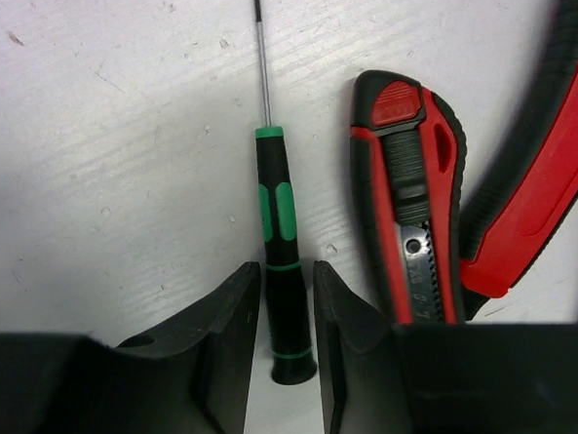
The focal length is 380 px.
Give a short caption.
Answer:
A black gripper reaches over hand tools on a pale surface.
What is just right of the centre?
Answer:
A red-and-black utility knife
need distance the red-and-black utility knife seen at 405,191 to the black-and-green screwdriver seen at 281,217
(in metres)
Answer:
around 0.040 m
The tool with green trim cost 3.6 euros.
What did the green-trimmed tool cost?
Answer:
3.6 euros
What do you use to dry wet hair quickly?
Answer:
A hair dryer
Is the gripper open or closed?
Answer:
Partly open
